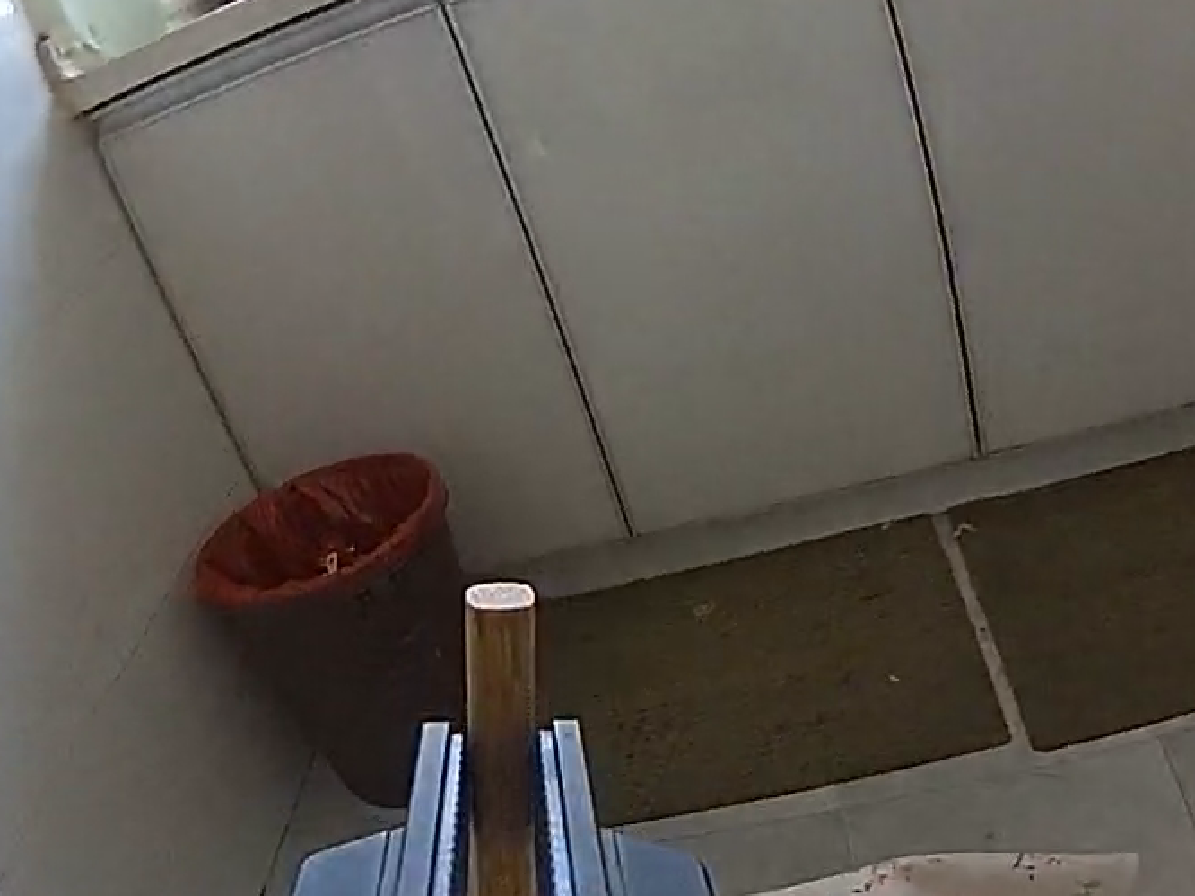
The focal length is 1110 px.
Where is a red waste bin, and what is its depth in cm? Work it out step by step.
Pixel: (327, 643)
Opposite edges: (276, 692), (455, 554)
Size in pixels = sqrt((455 - 276)^2 + (692 - 554)^2) = 226 px
Actual size ≈ 22.3 cm
Depth = focal length * actual size / size in pixels = 1110 * 22.3 / 226 = 109.5 cm
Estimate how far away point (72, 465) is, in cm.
94.9
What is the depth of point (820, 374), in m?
1.12
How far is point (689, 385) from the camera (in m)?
1.14
